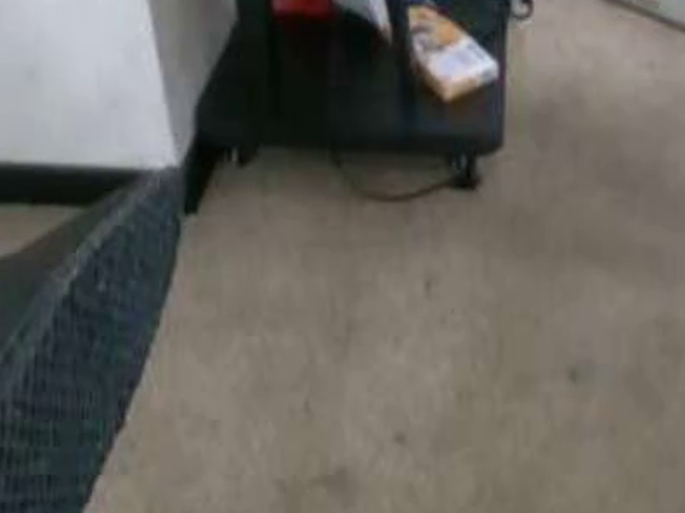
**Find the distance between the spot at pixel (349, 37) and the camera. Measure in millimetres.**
1270 mm

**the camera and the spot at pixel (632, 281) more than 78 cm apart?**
yes

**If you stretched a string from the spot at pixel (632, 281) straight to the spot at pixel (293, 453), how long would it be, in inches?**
17.4 in

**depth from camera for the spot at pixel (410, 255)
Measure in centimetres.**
108.1 cm

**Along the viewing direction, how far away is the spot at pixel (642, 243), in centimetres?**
106.0 cm

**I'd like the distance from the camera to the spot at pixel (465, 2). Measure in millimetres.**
1297 mm

